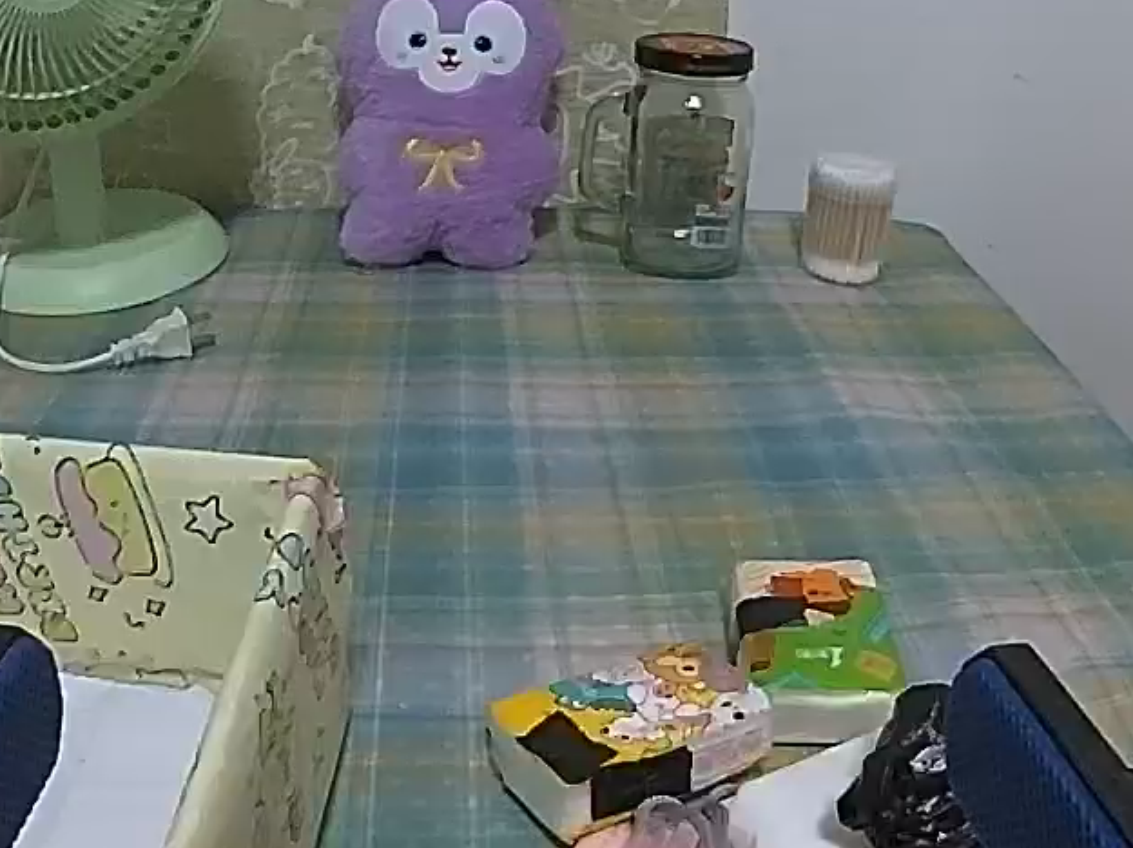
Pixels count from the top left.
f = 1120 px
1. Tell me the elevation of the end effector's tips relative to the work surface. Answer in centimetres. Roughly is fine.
18
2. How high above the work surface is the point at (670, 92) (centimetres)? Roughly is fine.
11
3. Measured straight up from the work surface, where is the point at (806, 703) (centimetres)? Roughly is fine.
2
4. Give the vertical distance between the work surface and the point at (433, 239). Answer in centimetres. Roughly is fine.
2
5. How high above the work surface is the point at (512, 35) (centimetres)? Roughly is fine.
14
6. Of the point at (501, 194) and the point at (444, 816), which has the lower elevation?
point at (444, 816)
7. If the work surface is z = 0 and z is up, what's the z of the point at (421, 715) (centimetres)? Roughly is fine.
0
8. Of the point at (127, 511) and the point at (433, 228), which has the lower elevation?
point at (433, 228)
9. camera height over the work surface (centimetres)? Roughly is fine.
26
